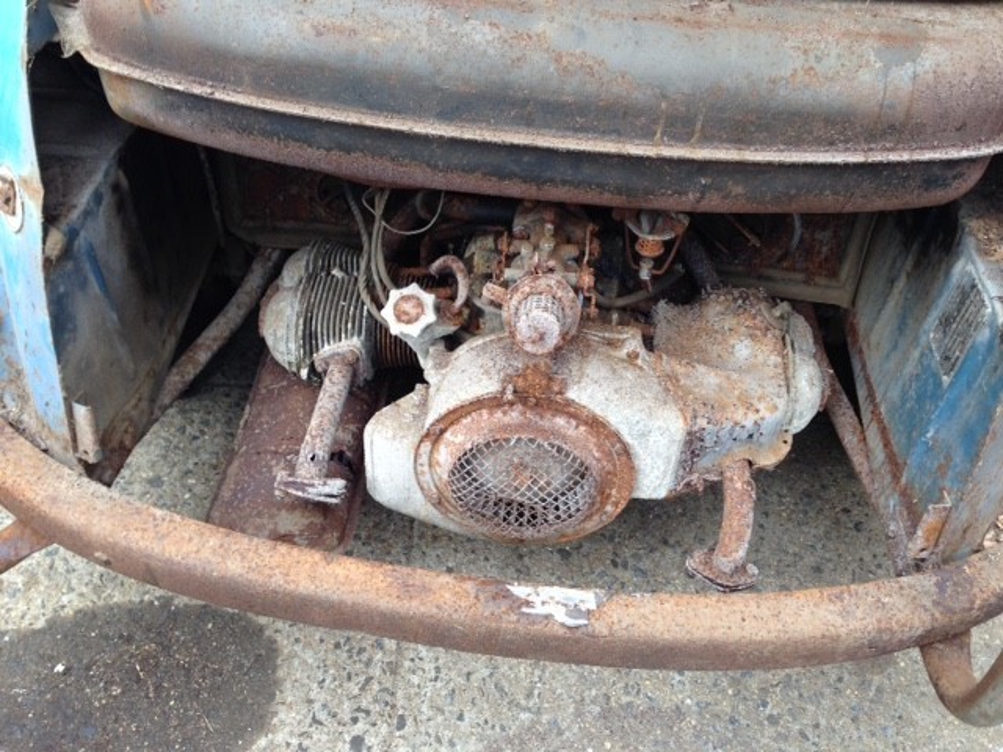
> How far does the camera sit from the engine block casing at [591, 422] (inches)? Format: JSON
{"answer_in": 60.8}
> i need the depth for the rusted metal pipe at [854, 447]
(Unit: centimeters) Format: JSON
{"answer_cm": 172.3}
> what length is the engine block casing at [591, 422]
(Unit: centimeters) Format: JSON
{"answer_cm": 48.9}
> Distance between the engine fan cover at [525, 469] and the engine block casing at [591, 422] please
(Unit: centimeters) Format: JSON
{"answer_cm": 8.5}
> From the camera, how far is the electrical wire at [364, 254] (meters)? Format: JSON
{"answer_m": 1.771}
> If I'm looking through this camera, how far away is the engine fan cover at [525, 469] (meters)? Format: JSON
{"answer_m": 1.559}
